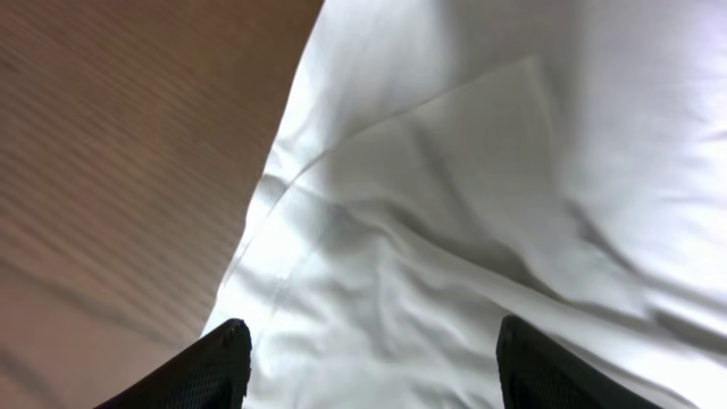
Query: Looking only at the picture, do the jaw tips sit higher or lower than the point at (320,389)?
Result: In the picture, the jaw tips appear higher than the point at (320,389).
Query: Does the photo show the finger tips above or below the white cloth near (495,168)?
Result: In the photo, the finger tips are below the white cloth near (495,168).
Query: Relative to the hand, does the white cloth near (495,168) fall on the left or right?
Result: right
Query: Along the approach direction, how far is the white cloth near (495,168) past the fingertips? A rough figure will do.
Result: 9 cm along the approach axis.
